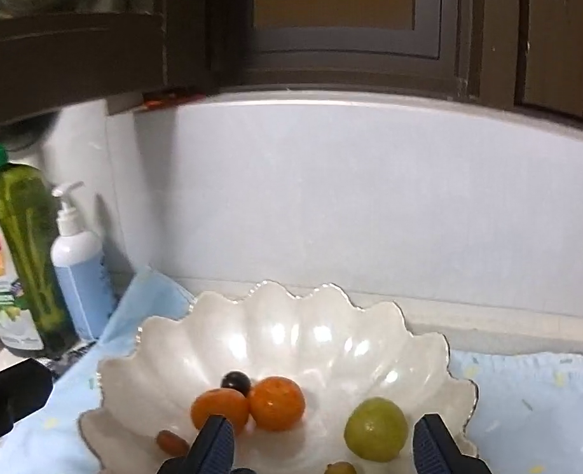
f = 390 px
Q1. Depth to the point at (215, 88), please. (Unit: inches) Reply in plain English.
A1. Looks like 16.0 inches.

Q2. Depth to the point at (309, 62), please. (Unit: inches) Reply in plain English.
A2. Looks like 17.9 inches.

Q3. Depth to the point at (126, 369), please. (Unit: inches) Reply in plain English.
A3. Looks like 11.6 inches.

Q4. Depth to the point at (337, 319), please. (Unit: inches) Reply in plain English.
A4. Looks like 14.4 inches.

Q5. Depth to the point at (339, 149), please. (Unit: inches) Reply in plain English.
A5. Looks like 13.5 inches.

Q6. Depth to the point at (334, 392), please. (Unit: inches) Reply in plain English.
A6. Looks like 12.8 inches.

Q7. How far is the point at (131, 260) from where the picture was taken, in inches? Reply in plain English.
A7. The camera is 17.4 inches from the point at (131, 260).

